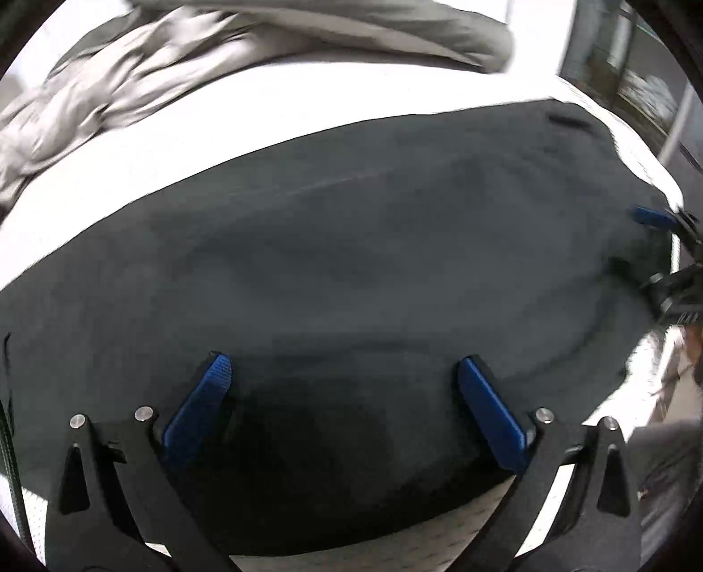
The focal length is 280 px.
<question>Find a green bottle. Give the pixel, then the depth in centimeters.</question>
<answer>Green bottle not visible.</answer>
<question>Locate a white bed with one point.</question>
<answer><243, 112></answer>
<question>how far is the spot at <519, 92> from the spot at <178, 364> in real life
Report lengths in centimeters. Digits only.</question>
<answer>70.9</answer>
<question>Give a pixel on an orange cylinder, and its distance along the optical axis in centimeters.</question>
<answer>Not in frame.</answer>
